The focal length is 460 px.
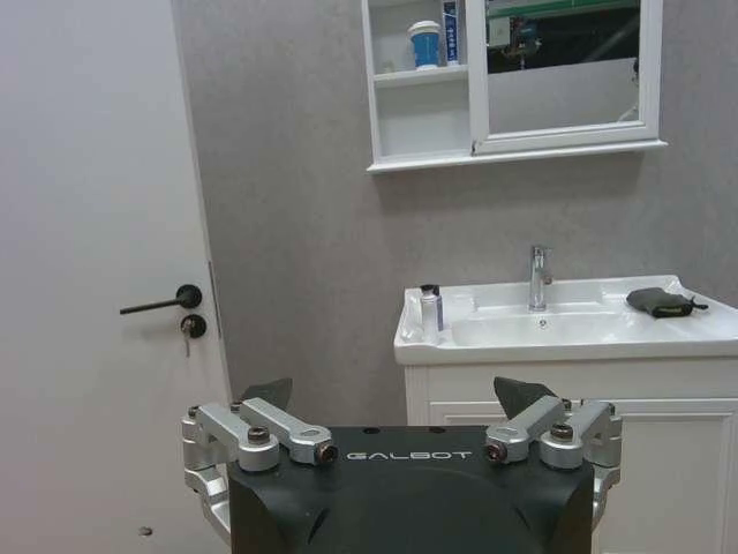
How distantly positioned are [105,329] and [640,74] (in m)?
1.432

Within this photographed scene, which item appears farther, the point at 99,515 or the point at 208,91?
the point at 208,91

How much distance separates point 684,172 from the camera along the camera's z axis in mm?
1293

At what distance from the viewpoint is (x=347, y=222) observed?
1459mm

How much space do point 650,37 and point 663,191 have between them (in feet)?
1.371

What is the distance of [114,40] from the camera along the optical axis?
86.9 cm

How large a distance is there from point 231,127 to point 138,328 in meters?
0.766

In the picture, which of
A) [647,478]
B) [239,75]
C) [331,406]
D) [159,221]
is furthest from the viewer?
[331,406]

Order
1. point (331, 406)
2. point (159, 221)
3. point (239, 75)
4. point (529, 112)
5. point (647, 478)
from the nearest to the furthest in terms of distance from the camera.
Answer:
1. point (159, 221)
2. point (647, 478)
3. point (529, 112)
4. point (239, 75)
5. point (331, 406)

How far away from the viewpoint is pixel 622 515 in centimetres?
105.1

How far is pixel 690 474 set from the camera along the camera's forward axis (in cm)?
100.4

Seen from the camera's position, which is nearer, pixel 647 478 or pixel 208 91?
pixel 647 478

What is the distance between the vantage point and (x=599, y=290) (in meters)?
1.362

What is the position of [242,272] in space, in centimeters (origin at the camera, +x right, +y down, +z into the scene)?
(-43.7, -3.3, 154.9)

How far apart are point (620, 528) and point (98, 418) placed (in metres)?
1.229

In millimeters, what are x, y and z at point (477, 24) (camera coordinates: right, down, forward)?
(282, -680, 1189)

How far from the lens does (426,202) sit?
141.1 cm

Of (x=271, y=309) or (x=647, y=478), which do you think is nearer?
(x=647, y=478)

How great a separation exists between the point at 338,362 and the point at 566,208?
2.904 feet

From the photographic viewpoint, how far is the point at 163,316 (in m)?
0.969

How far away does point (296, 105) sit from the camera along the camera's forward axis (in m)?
1.407

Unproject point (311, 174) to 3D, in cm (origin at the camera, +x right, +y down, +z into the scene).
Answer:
(-18.8, -34.3, 144.5)

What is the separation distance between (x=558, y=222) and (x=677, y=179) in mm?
345
